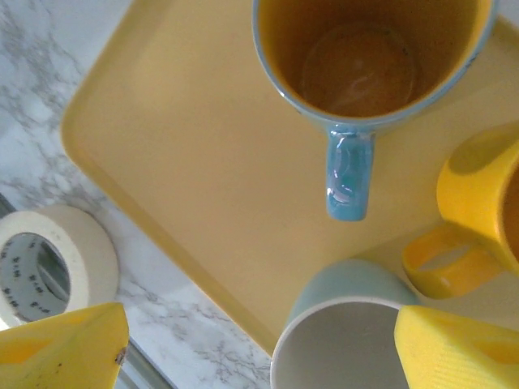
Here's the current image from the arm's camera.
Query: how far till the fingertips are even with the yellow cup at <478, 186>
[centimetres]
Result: 6.2 cm.
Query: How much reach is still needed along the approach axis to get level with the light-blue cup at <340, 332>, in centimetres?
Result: 9.9 cm.
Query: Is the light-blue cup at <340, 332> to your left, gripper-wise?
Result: Nope.
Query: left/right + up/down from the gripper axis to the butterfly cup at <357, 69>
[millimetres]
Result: 63 mm right; 61 mm up.
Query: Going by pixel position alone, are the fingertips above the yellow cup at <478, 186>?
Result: Nope.
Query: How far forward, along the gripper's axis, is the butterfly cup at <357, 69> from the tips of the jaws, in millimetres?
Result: 160 mm.
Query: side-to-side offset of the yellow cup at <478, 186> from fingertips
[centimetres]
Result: 9.7 cm right.
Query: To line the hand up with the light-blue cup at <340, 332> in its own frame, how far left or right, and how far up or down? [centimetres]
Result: 5.7 cm right; 11.3 cm down.
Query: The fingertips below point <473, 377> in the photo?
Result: Nope.
